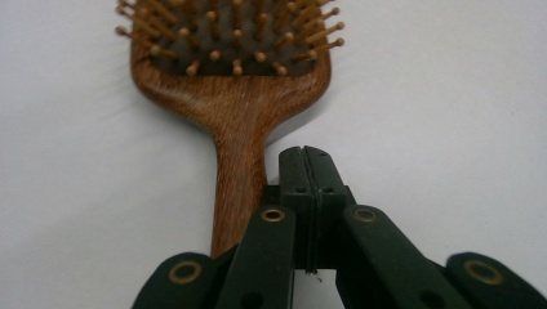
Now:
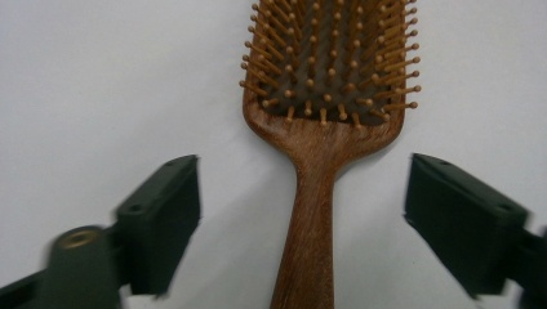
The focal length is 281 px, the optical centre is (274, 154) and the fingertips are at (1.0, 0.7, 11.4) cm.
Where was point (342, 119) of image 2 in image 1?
[261, 69]
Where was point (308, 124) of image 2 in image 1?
[221, 81]
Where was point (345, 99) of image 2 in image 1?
[260, 45]
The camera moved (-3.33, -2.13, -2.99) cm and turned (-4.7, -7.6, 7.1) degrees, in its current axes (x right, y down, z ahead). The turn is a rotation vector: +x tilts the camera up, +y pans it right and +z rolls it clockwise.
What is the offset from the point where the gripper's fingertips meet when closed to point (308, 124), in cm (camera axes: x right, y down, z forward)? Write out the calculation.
Same point in image 1: (221, 81)
Lens distortion: small
Without the rotation = (221, 81) rotated by (4.7, 7.6, -7.1) degrees = (248, 62)
Parallax in y = 62 - 124 = -62 px
Pixels from centre = 62 - 154 = -92 px
Depth = (focal length * move down - pixels from centre * move ahead) / parallax = (281 * (-2.13) - (-92) * (-2.99)) / (-62) = (-598.53 - 275.08) / (-62) = -873.61 / (-62) = 14.1 cm
Right of the camera = (x - centre x) * depth / focal length = (308 - 274) * 14.1 / 281 = 1.7 cm
Down from the camera = (y - centre y) * depth / focal length = (124 - 154) * 14.1 / 281 = -1.5 cm
Offset = (right, down, depth) - fingertips = (1.7, -1.5, 14.1) - (1.0, 0.7, 11.4) = (0.7, -2.2, 2.7) cm
Between the fingers? no
